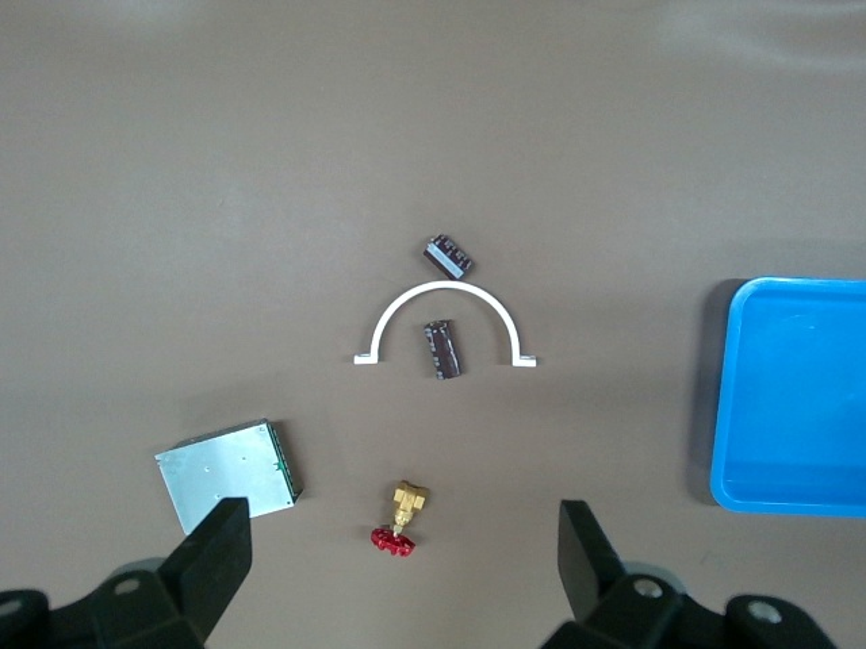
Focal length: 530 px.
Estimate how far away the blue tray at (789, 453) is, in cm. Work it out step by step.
Actual size: about 25.7 cm
Edge pixels: (787, 512), (795, 279)
Apparent size = sqrt((795 - 787)^2 + (512 - 279)^2) = 233 px
Depth = focal length * actual size / apparent size = 530 * 25.7 / 233 = 58.5 cm
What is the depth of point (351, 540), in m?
0.62
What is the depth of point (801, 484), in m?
0.60
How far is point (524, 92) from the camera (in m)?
0.56
